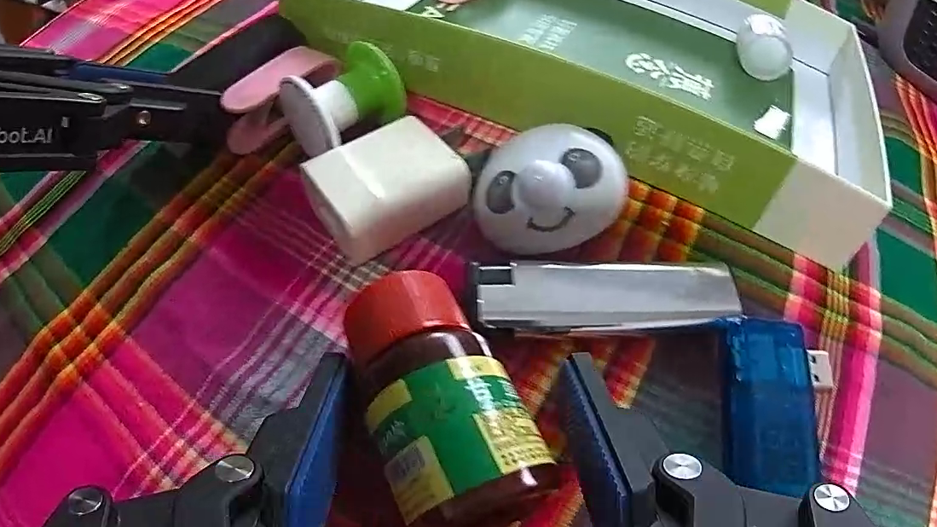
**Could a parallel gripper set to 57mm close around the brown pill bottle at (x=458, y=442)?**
Yep

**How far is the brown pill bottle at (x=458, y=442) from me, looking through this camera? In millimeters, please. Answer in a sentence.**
Judging by eye, the brown pill bottle at (x=458, y=442) is 90mm from the camera.

